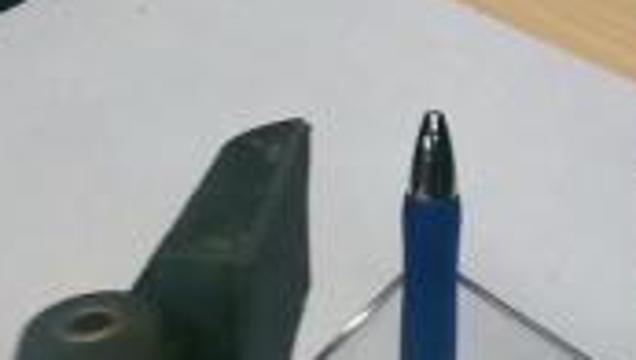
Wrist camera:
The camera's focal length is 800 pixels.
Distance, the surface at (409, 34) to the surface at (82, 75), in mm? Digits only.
160
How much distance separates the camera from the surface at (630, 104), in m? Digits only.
0.330
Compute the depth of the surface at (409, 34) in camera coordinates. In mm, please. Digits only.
386
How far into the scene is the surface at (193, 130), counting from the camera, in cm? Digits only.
36.0
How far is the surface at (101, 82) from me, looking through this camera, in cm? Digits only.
39.3
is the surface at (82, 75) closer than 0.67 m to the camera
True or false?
true
